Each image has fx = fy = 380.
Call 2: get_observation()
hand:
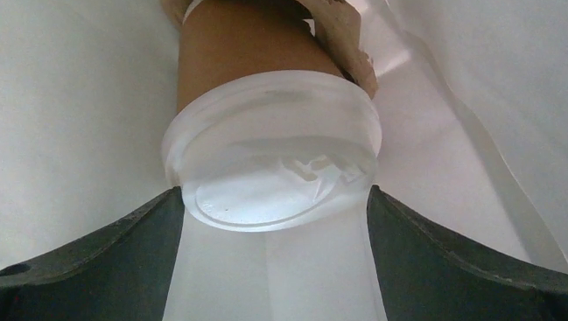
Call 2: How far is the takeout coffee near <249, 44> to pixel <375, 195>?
7.5 cm.
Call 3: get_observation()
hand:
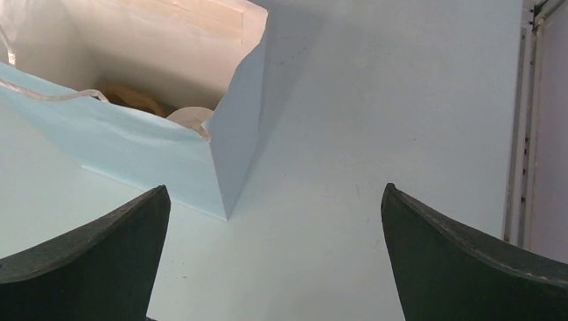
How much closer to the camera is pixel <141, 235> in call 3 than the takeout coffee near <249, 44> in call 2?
2.8 cm.
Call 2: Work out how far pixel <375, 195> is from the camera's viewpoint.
13.7 cm.
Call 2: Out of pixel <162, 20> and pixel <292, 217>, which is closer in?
Pixel <292, 217>.
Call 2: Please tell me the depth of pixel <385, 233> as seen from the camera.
12.4 cm.
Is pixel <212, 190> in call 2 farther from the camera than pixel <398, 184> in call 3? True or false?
False.
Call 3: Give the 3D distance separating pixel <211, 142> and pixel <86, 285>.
18.7 cm.
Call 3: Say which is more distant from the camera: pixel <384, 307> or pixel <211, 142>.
Pixel <384, 307>.
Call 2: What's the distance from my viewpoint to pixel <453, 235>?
10.0 cm.
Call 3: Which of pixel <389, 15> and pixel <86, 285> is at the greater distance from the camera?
Pixel <389, 15>.
